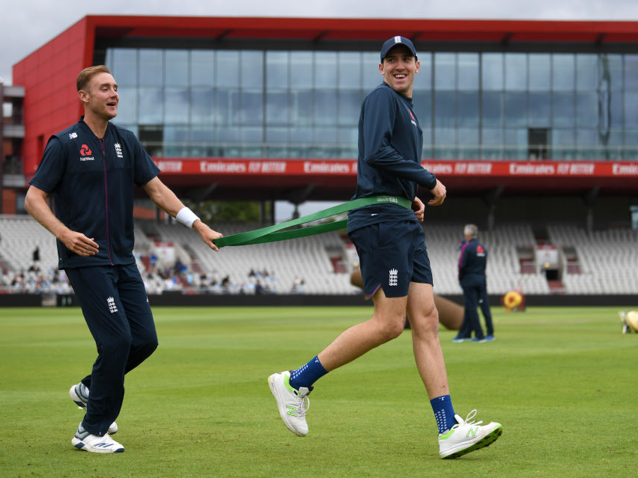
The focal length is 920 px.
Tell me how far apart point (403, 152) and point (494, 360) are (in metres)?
7.81

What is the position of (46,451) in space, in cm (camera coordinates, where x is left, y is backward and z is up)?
(169, -579, -132)

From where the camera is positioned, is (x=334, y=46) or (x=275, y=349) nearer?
(x=275, y=349)

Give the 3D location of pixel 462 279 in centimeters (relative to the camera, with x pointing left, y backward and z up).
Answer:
(-268, -1724, -76)

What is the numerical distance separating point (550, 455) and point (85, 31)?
165ft

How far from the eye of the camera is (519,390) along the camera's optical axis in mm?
9261

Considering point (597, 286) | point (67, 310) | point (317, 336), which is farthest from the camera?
point (597, 286)

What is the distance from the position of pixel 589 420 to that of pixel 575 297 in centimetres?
3822

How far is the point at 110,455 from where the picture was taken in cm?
561

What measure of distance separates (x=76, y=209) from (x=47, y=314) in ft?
94.0

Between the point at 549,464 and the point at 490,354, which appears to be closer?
the point at 549,464

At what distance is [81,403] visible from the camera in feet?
20.5

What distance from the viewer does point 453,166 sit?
51.4 meters

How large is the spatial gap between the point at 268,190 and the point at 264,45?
8949mm

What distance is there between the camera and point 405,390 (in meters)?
9.33

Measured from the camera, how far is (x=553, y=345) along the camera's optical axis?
53.4ft

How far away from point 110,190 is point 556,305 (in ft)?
131

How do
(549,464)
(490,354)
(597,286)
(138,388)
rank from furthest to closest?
(597,286) → (490,354) → (138,388) → (549,464)

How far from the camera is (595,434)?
6380 mm

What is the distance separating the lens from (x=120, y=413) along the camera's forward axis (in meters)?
7.61

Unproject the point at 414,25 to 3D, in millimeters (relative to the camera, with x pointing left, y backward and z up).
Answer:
(-5418, -52359, 12110)

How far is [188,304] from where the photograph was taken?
141 ft

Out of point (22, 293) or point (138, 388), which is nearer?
point (138, 388)
